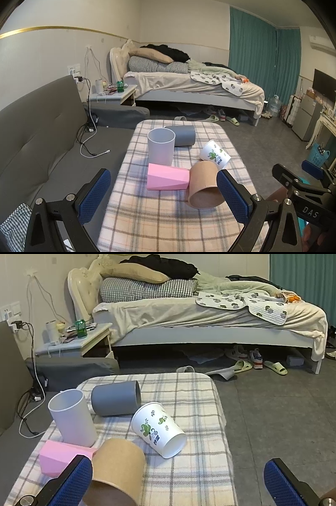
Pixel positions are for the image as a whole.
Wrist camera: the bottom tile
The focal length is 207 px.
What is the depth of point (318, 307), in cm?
131.6
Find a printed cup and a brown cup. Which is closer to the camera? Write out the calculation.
Printed cup: at (159, 429), depth ≈ 32.2 cm
Brown cup: at (115, 478), depth ≈ 22.0 cm
Compare the depths: 22.0 < 32.2
Closer to the camera: brown cup
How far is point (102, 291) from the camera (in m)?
1.551
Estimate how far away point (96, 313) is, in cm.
147.6
